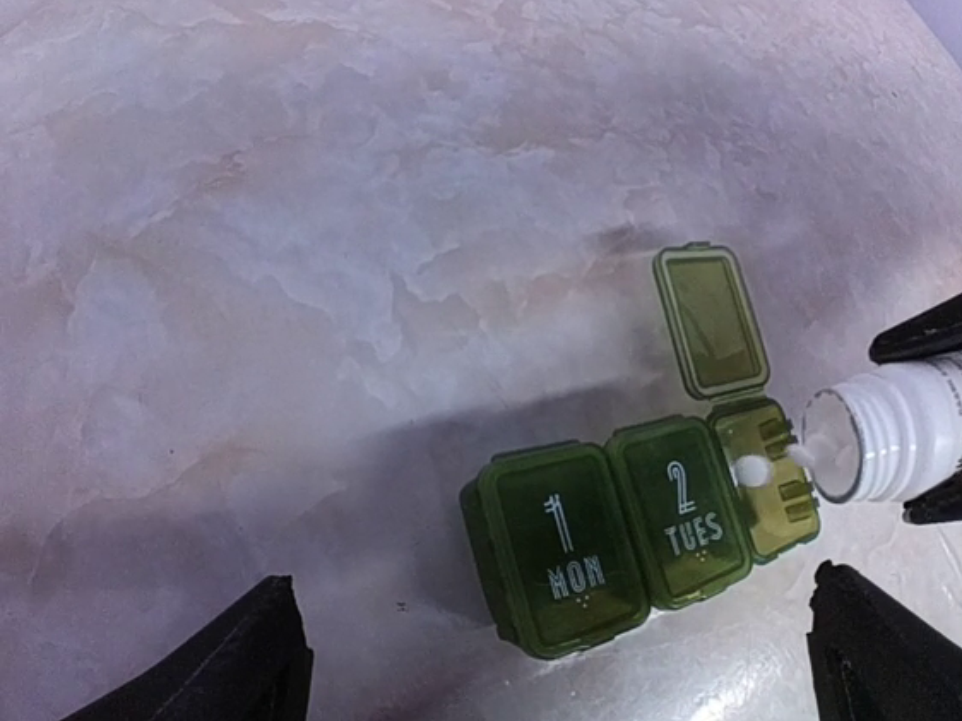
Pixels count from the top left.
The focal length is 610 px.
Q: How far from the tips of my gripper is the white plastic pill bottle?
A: about 7.6 centimetres
